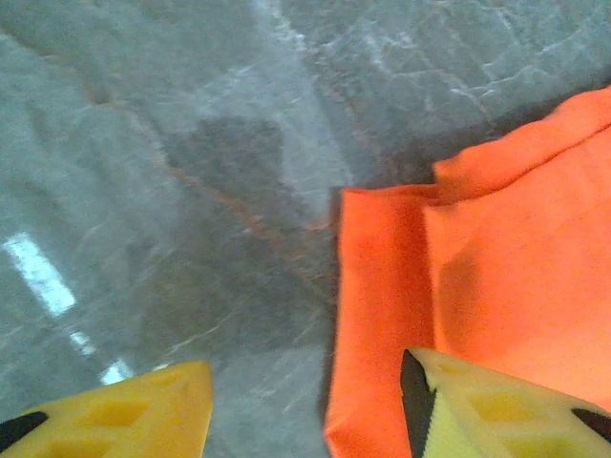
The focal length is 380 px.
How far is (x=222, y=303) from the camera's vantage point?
107mm

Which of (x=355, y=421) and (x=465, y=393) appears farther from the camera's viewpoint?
(x=355, y=421)

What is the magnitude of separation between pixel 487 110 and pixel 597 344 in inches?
3.47

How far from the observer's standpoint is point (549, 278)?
0.118 m

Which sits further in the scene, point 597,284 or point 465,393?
point 597,284

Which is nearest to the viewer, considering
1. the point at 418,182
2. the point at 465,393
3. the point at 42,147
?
the point at 465,393

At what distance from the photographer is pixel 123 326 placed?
10.2 cm

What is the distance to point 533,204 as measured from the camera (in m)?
0.114

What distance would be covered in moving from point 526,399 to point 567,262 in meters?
0.072

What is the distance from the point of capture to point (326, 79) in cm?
10.1

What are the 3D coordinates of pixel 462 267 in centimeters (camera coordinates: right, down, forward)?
(4.9, 1.1, 11.4)

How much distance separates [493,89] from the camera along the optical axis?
0.111 m

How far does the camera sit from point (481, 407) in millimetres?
71

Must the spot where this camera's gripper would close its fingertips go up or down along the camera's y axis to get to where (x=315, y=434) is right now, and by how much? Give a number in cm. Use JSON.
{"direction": "down", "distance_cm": 3.1}

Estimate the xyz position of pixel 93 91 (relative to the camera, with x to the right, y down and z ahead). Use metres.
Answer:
(-0.051, -0.034, 0.091)

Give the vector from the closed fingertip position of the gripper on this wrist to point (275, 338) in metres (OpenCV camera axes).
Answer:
(-0.009, -0.003, 0.018)

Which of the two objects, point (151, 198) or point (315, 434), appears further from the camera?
point (315, 434)

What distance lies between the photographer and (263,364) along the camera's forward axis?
0.368ft

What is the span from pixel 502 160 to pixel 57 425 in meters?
0.125

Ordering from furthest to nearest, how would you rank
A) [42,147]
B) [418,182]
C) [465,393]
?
[418,182] → [42,147] → [465,393]

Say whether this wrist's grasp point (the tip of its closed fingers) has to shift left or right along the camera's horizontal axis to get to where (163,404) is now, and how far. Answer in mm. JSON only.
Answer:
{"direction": "left", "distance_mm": 26}

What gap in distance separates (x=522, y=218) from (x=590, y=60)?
0.054 m

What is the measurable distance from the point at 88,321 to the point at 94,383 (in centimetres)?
1.8

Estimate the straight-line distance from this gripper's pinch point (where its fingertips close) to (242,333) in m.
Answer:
0.024

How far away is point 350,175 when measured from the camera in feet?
0.351

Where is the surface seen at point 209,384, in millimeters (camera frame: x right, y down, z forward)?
(-23, 38, 92)

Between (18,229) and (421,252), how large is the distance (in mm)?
109
